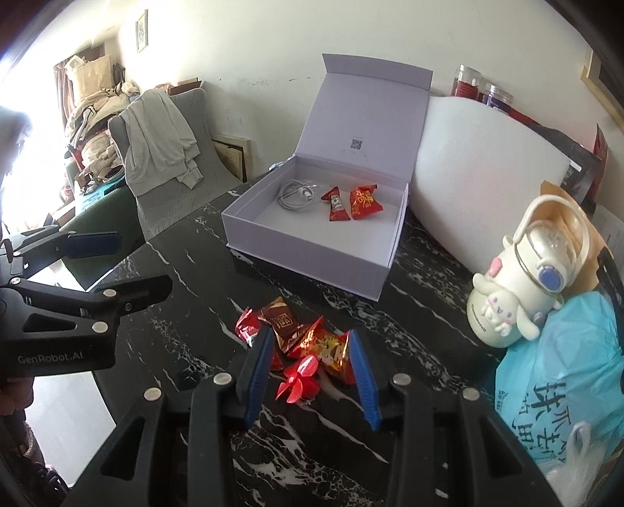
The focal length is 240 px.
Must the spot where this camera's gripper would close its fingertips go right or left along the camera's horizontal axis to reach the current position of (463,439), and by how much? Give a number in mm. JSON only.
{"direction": "right", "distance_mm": 44}

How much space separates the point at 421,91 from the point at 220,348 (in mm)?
551

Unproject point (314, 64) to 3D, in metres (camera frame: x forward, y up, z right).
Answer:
(0.521, 0.614, 0.013)

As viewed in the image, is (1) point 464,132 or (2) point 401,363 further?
(1) point 464,132

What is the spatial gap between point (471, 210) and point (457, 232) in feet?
0.140

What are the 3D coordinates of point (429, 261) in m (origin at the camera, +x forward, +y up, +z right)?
(0.333, 0.013, 0.180)

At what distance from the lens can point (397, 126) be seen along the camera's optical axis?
0.363 meters

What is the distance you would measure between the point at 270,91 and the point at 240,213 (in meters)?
0.653

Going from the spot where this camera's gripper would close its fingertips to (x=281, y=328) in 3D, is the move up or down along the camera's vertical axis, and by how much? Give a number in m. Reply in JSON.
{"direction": "down", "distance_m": 0.023}

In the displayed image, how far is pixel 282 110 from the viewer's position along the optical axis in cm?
70.5

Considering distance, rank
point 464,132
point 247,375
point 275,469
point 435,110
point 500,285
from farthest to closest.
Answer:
point 435,110 > point 464,132 > point 500,285 > point 275,469 > point 247,375

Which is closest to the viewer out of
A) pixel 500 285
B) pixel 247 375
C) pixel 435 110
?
pixel 247 375

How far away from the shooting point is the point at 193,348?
23.2 centimetres

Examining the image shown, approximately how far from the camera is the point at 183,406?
0.065m

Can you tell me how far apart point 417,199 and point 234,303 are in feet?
1.114

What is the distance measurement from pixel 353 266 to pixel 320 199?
0.652ft

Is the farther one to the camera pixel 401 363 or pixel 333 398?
pixel 401 363

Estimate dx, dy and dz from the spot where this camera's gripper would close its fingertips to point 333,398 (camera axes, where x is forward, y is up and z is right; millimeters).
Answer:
(78, -88, 21)

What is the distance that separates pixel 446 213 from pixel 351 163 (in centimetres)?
18.7

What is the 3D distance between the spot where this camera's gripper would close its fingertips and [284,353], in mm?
116

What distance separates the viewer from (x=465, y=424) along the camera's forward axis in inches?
1.98

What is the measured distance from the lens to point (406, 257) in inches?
13.26

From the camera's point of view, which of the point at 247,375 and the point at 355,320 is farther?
the point at 355,320

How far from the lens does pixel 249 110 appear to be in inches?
31.03

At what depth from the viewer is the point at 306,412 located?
7.79 inches

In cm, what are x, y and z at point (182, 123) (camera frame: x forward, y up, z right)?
(74.5, 59.9, -52.5)

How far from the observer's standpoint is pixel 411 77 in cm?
32.2
